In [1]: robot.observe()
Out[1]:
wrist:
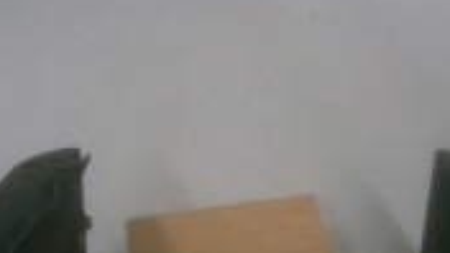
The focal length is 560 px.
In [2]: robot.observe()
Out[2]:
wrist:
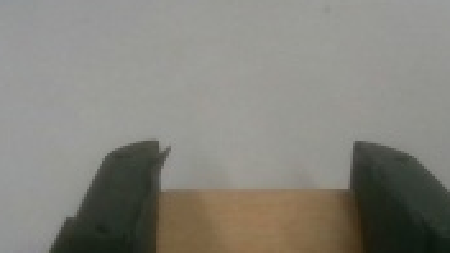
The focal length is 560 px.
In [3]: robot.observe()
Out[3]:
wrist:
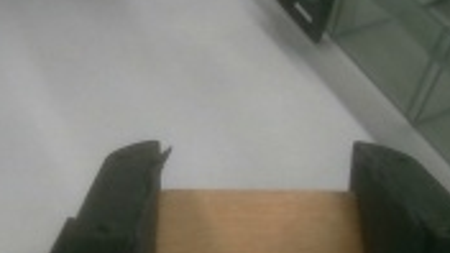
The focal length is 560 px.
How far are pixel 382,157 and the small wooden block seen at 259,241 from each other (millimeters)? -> ~23 mm
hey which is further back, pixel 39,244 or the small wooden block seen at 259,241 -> pixel 39,244
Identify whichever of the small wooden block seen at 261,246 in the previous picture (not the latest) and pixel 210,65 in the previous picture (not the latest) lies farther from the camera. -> pixel 210,65 in the previous picture (not the latest)
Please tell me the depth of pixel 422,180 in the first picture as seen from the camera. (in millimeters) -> ~121 mm
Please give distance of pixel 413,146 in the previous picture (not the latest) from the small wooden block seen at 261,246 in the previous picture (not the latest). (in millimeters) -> ~56 mm
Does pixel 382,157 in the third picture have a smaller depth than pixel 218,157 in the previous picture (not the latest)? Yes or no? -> yes
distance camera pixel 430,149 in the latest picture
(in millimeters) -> ~187 mm
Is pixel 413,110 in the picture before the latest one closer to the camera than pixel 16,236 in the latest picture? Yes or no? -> yes
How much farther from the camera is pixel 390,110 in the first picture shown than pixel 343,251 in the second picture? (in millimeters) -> 45 mm
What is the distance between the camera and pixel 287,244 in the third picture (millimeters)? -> ~84 mm
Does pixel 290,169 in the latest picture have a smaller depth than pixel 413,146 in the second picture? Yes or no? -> no
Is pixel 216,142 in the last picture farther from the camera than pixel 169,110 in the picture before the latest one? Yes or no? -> yes
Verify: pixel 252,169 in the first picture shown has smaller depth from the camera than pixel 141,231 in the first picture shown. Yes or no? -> no
